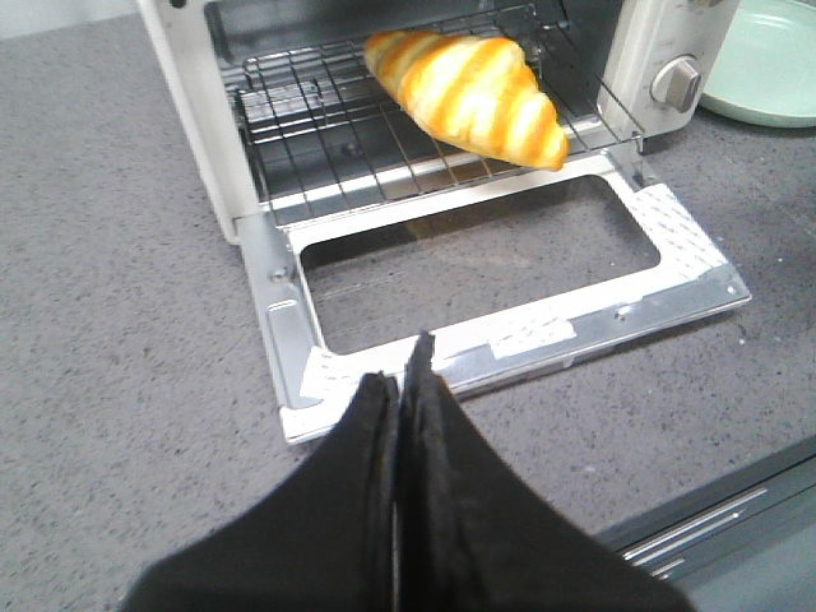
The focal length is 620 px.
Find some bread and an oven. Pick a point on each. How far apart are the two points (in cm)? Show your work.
Bread: pixel (468, 88), depth: about 37.2 cm
Oven: pixel (423, 247), depth: about 45.0 cm
Offset across the image: about 9.4 cm
Depth offset = 45.0 - 37.2 = 7.8 cm
Straight-line distance = sqrt(offset across the image^2 + depth offset^2) = sqrt(9.4^2 + 7.8^2) = 12.2 cm
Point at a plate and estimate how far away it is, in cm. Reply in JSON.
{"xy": [760, 83], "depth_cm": 55.8}
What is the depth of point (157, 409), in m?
0.374
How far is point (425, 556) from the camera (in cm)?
7.9
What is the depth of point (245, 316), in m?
0.416
